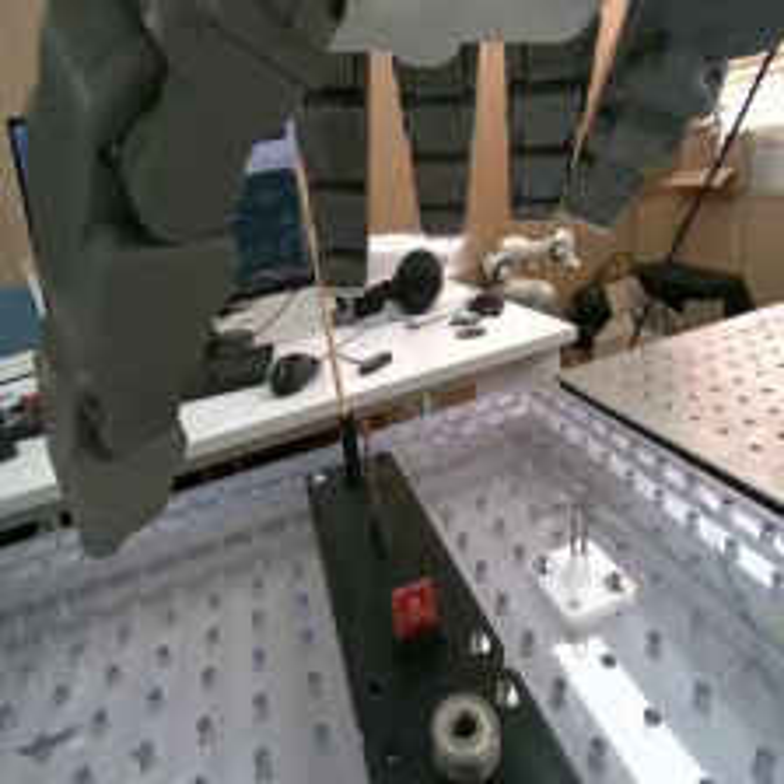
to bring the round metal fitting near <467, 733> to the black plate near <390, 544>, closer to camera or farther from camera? farther
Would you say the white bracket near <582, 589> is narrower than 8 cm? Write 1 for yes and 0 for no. 1
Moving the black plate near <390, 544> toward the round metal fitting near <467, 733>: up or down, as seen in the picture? down
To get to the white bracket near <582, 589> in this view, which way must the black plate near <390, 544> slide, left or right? right
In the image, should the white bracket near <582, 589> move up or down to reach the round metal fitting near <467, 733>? down
